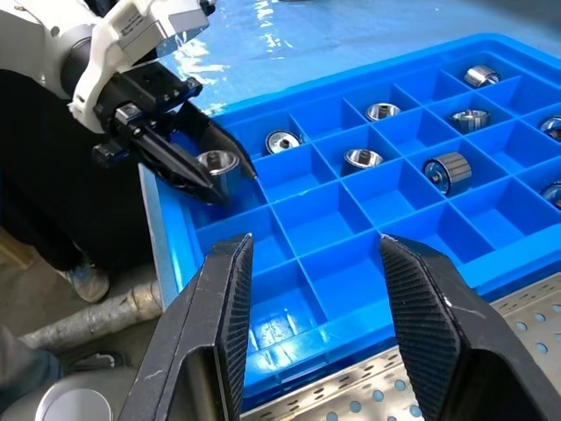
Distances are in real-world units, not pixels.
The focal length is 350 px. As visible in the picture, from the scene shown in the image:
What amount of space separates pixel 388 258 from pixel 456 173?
0.180 metres

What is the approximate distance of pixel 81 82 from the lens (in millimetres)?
212

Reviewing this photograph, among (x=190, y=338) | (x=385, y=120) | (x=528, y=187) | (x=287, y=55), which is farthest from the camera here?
(x=287, y=55)

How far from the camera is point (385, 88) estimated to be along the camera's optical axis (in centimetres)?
31.8

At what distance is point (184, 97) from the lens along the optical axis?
23.4 cm

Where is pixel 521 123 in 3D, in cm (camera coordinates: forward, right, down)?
(26.6, 19.0, -6.8)

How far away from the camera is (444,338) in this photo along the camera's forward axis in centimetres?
6.6

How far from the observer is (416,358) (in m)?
0.078

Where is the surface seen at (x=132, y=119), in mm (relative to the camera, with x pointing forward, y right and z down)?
(209, -87, -55)

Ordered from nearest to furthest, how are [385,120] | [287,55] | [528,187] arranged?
[528,187], [385,120], [287,55]

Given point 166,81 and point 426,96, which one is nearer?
point 166,81

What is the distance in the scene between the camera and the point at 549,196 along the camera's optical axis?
237mm

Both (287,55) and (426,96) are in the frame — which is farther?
(287,55)

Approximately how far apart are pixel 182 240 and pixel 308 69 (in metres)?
0.321

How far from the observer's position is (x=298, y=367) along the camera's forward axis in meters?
0.153

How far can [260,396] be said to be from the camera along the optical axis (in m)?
0.158

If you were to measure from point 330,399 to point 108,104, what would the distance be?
0.718 ft

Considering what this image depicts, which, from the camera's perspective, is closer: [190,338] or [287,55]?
[190,338]

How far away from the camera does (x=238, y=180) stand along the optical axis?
0.236 metres

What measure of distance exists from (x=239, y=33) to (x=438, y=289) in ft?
1.843

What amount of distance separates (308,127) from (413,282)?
0.252 metres

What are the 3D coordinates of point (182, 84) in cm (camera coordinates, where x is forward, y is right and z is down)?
(23.2, -6.3, -8.5)

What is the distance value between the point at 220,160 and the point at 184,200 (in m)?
0.037
